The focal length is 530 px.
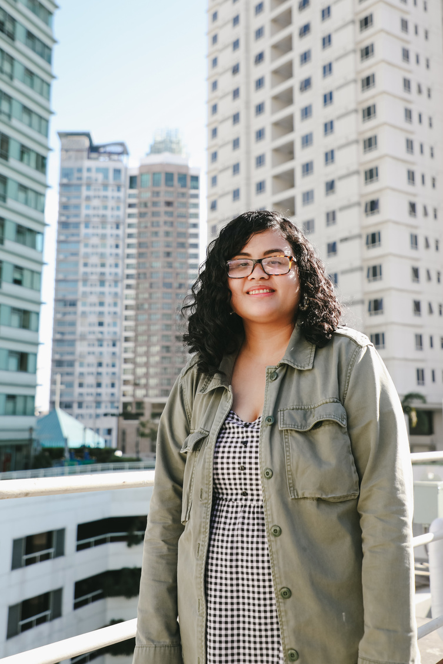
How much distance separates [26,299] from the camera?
2619 cm

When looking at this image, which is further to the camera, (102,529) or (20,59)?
(20,59)

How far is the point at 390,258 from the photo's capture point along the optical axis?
91.4 feet

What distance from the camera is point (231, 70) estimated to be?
36.5 m

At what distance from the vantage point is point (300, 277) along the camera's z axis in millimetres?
1606

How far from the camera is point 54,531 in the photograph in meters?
9.02

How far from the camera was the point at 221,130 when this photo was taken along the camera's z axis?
36594 mm

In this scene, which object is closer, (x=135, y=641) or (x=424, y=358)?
(x=135, y=641)

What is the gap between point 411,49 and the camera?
29953mm

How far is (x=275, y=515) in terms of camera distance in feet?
4.32

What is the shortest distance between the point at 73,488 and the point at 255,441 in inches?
21.2

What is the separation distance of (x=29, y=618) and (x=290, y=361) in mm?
8261

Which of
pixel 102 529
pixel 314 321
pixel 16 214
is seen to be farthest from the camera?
pixel 16 214

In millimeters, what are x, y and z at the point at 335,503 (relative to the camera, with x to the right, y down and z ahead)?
(279, 420, 1307)

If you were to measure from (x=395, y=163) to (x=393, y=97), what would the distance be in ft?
11.9

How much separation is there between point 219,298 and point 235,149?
118 feet

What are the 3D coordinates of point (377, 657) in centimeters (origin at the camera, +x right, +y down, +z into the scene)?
(35, 73, 120)

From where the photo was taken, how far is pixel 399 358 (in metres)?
27.5

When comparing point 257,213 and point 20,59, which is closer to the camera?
point 257,213

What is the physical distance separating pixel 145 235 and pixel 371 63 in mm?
51572

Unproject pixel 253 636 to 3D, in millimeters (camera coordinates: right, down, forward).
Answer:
(80, 753, 1323)

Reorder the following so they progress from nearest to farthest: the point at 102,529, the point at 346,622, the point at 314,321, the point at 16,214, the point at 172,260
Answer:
the point at 346,622 → the point at 314,321 → the point at 102,529 → the point at 16,214 → the point at 172,260

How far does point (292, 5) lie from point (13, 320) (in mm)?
25784
